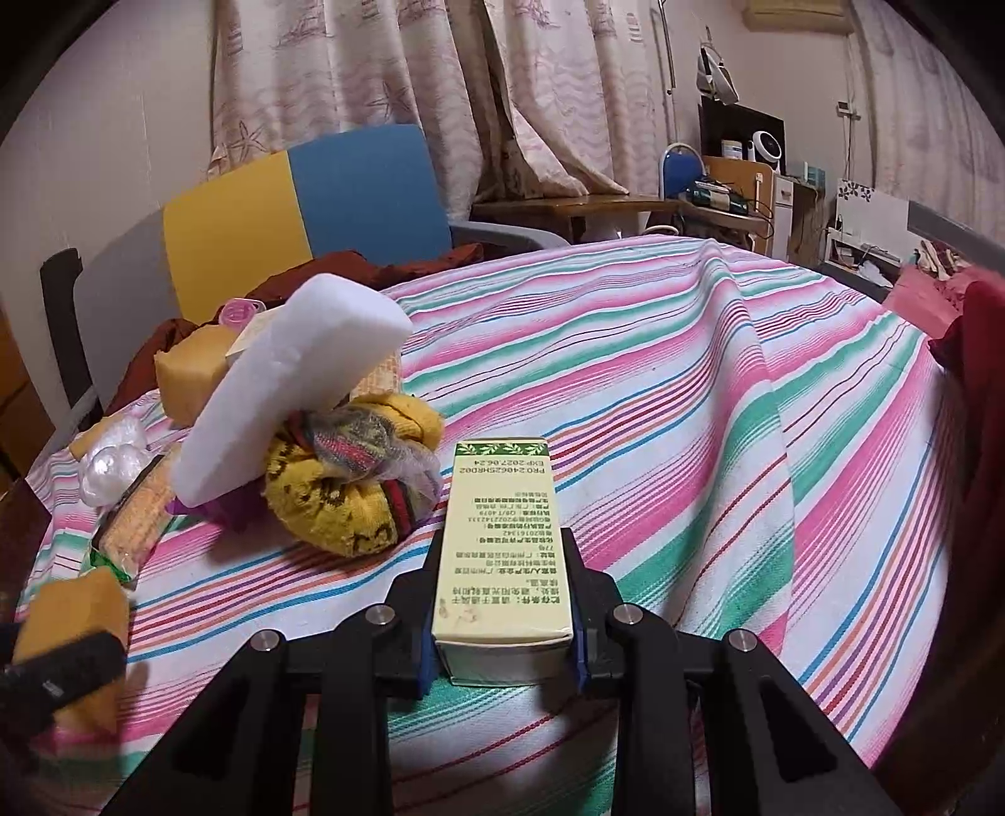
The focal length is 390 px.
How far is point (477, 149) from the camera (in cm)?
98.4
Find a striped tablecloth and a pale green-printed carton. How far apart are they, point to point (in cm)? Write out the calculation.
Striped tablecloth: pixel (659, 390), depth ≈ 20.0 cm
Pale green-printed carton: pixel (499, 534), depth ≈ 9.7 cm
Offset in the image plane ≈ 10.2 cm
Depth offset = 20.0 − 9.7 = 10.3 cm
Distance = √(offset in the image plane² + depth offset²) = √(10.2² + 10.3²) = 14.5 cm
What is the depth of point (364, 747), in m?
0.042
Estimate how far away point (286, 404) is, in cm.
9.9
